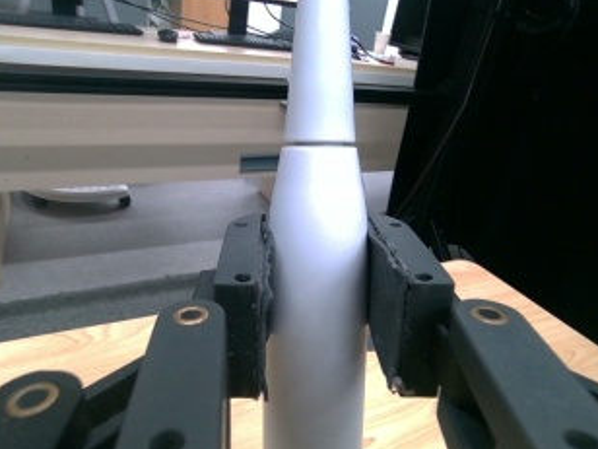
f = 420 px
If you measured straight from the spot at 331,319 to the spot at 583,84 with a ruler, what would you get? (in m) 1.209 m.
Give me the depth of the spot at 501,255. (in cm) 129.6 cm.
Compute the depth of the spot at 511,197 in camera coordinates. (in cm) 124.5 cm.
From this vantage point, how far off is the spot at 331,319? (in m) 0.096 m.
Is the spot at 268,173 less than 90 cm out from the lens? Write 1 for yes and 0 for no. 0
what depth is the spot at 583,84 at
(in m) 1.042 m.
